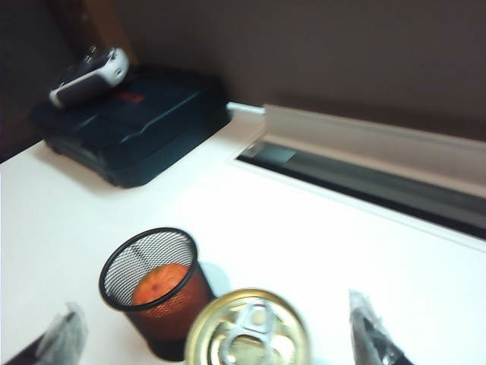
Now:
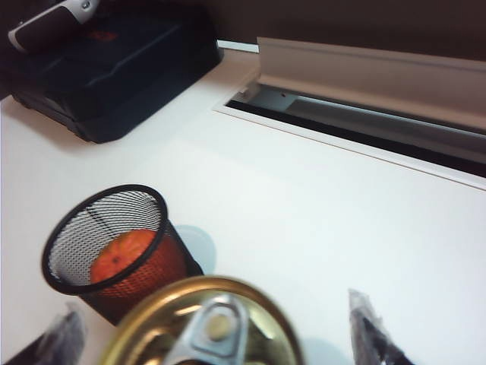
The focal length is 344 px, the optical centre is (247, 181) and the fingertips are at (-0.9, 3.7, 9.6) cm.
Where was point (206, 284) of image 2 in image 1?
[247, 293]
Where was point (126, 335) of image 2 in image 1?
[203, 321]
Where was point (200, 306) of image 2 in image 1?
[246, 305]
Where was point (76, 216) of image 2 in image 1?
[122, 251]
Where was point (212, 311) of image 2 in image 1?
[253, 308]
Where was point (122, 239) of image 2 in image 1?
[158, 271]
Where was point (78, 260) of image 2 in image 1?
[123, 286]
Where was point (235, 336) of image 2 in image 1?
[268, 322]
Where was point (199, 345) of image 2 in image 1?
[247, 327]
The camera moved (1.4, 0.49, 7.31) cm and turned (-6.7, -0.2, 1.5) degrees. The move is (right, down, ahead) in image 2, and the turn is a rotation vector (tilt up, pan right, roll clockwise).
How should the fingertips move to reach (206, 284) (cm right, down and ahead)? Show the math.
Match in image 1: (247, 293)
Lens distortion: small
Without the rotation = (247, 293) rotated by (6.7, 0.2, -1.5) degrees = (251, 250)
Shift in x = 251 - 206 = 45 px
Pixels from centre = 251 - 247 = 4 px
Depth = (focal length * move right - pixels from centre * move ahead) / shift = (344 * 1.4 - 4 * 7.31) / 45 = (481.6 - 29.24) / 45 = 452.36 / 45 = 10.1 cm
Right of the camera = (x - centre x) * depth / focal length = (206 - 247) * 10.1 / 344 = -1.2 cm
Down from the camera = (y - centre y) * depth / focal length = (284 - 181) * 10.1 / 344 = 3.0 cm
From the fingertips = (right, down, depth) - fingertips = (-1.2, 3.0, 10.1) - (-0.9, 3.7, 9.6) = (-0.3, -0.7, 0.5) cm
If I closed now, would that point be between the fingertips? maybe
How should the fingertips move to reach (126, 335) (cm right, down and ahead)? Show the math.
Match in image 1: (203, 321)
Lens distortion: small
Without the rotation = (203, 321) rotated by (6.7, 0.2, -1.5) degrees = (209, 277)
Shift in x = 209 - 126 = 83 px
Pixels from centre = 209 - 247 = -38 px
Depth = (focal length * move right - pixels from centre * move ahead) / shift = (344 * 1.4 - (-38) * 7.31) / 83 = (481.6 - (-277.78)) / 83 = 759.38 / 83 = 9.1 cm
Right of the camera = (x - centre x) * depth / focal length = (126 - 247) * 9.1 / 344 = -3.2 cm
Down from the camera = (y - centre y) * depth / focal length = (335 - 181) * 9.1 / 344 = 4.1 cm
From the fingertips = (right, down, depth) - fingertips = (-3.2, 4.1, 9.1) - (-0.9, 3.7, 9.6) = (-2.3, 0.4, -0.5) cm
If I closed now, would that point be between the fingertips? maybe
